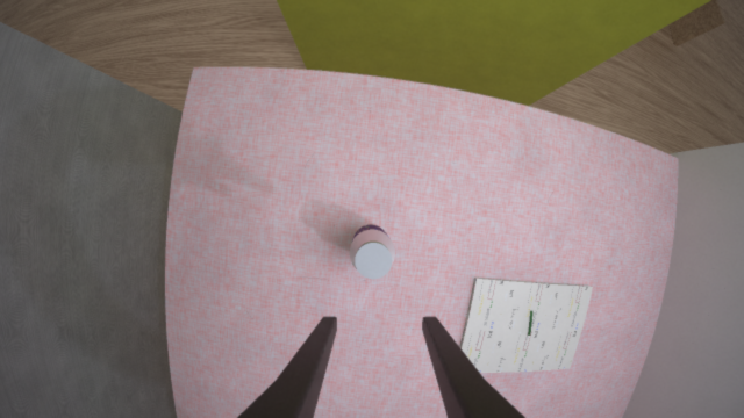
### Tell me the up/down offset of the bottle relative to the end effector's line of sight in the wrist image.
1.2cm up

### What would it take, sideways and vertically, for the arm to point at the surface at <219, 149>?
20.7cm left and 11.9cm up

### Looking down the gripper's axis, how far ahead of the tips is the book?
24.1cm

